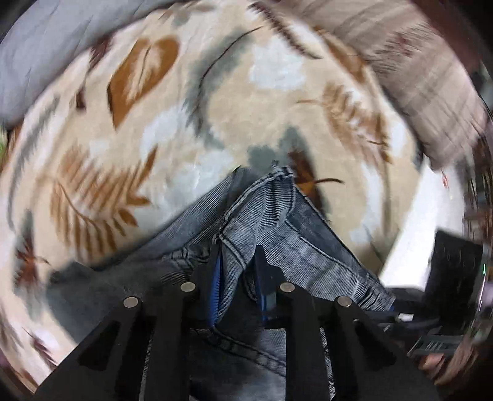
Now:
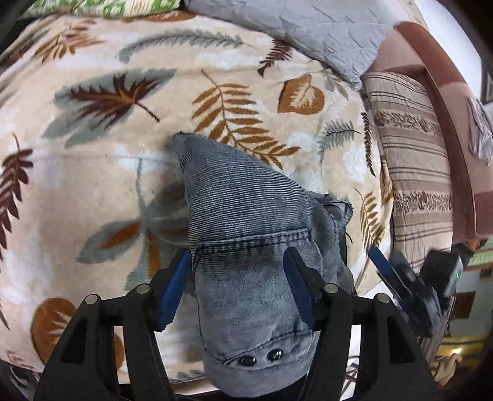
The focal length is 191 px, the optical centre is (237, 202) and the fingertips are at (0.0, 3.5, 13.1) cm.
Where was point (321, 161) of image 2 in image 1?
[200, 129]
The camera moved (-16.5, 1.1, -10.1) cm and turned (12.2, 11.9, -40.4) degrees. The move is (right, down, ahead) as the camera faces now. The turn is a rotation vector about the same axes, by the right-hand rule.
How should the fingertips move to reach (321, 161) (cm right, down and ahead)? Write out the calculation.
In image 1: (200, 129)
Lens distortion: small
Without the rotation = (200, 129) rotated by (-12.2, -11.9, 40.4) degrees = (206, 149)
Disparity in x = 206 − 321 = -115 px
Pixels from centre = 206 − 237 = -31 px
Depth = (focal length × move right − pixels from centre × move ahead) ÷ disparity = (191 × (-16.5) − (-31) × (-10.1)) ÷ (-115) = (-3151.5 − 313.1) ÷ (-115) = -3464.6 ÷ (-115) = 30.1 cm
Right of the camera ≈ 14.5 cm
Down from the camera ≈ -7.0 cm
From the fingertips = (right, down, depth) − fingertips = (14.5, -7.0, 30.1) − (0.0, 3.5, 13.1) = (14.5, -10.5, 17.0) cm
If I closed now, would that point be between the fingertips? no
